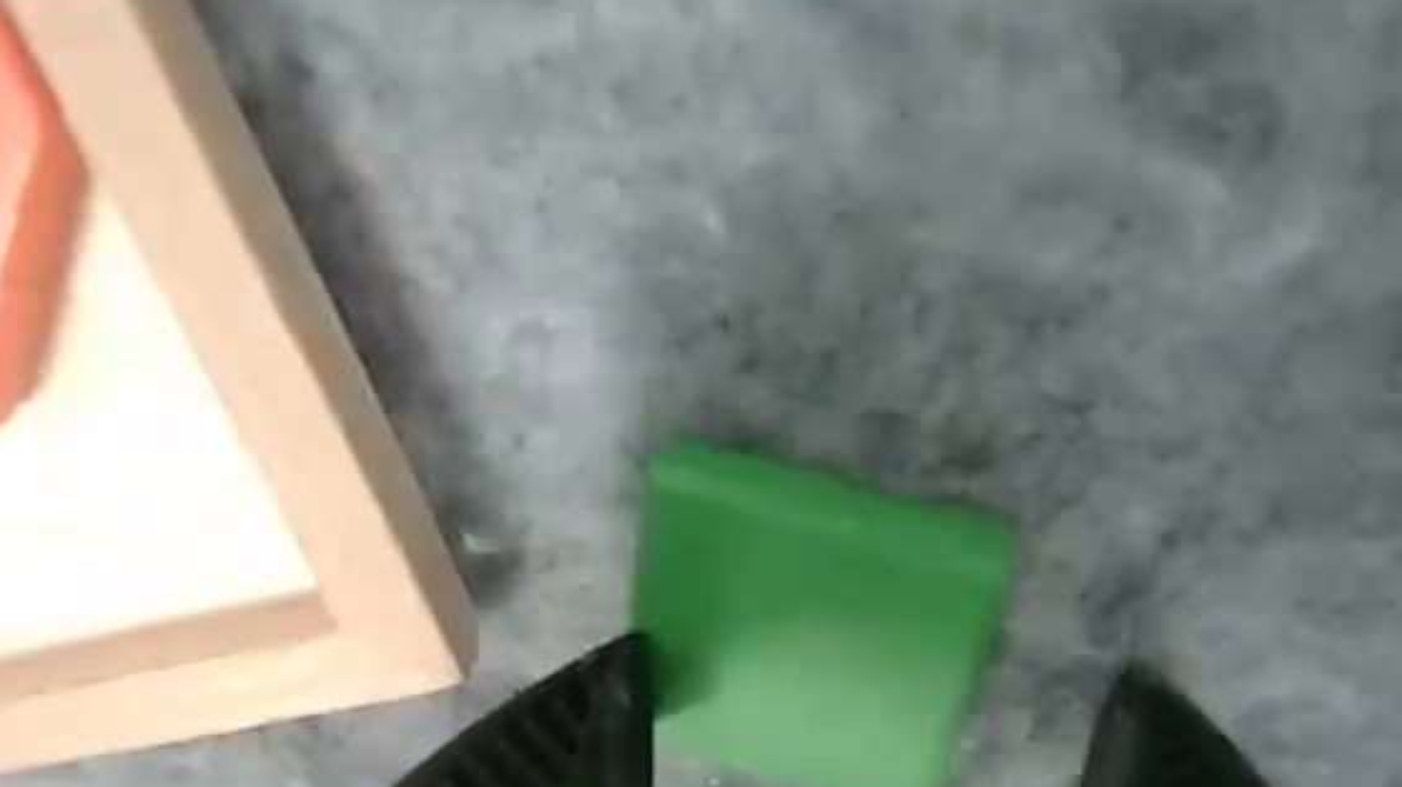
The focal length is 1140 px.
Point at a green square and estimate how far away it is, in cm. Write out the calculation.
Position in the image: (816, 612)
Endpoints: (635, 595), (980, 684)
Span in the image = √((980 − 635)² + (684 − 595)²) = 356 px
Real span ≈ 3.5 cm
Depth = focal length × real span ÷ span in the image = 1140 × 3.5 ÷ 356 = 11.2 cm
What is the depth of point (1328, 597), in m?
0.114
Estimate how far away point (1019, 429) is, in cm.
10.8
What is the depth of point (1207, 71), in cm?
9.1
